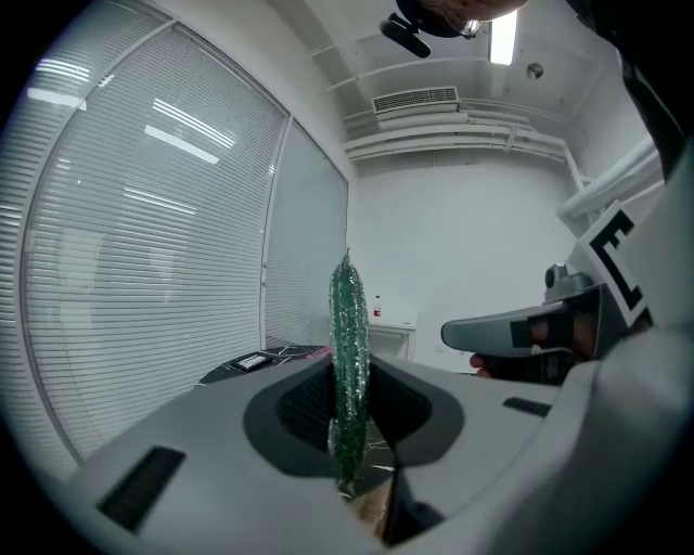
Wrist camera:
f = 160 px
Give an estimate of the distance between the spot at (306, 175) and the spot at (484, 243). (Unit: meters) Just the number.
1.99

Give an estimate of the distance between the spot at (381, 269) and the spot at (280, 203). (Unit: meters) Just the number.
1.32

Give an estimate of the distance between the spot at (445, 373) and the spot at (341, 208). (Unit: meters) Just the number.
1.88

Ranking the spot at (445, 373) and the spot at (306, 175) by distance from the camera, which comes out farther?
spot at (306, 175)

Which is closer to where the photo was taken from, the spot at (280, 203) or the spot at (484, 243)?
spot at (280, 203)

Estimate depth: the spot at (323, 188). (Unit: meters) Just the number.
1.43

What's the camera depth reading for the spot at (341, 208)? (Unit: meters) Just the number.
1.75

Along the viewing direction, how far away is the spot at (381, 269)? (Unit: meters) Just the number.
1.91

